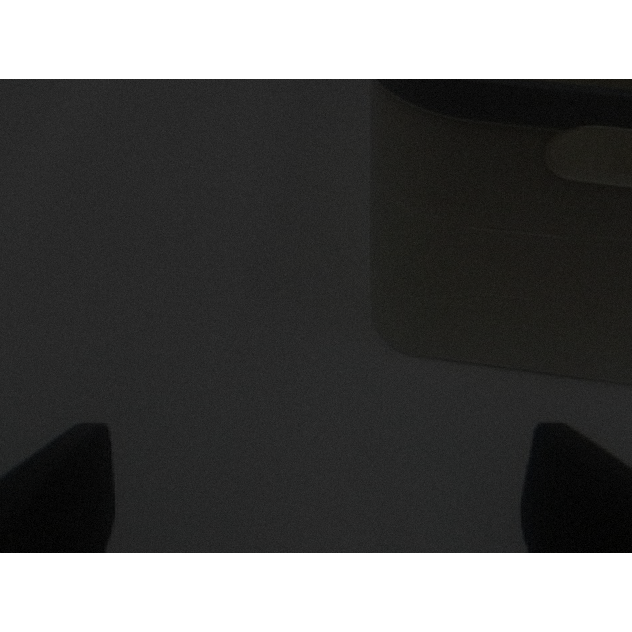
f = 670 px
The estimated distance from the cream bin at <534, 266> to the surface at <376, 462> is 140 millimetres.
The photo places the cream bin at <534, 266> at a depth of 325 millimetres.
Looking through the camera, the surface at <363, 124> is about 567 millimetres away.
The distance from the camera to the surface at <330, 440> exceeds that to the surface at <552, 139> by 130 millimetres.
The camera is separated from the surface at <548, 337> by 377 millimetres.
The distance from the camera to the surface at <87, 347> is 427 millimetres.
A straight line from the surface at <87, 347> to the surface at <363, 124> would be 296 millimetres long.
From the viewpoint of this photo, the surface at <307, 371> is 416 millimetres away.
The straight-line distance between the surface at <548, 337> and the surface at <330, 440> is 136 millimetres.
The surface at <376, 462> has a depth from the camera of 379 millimetres.
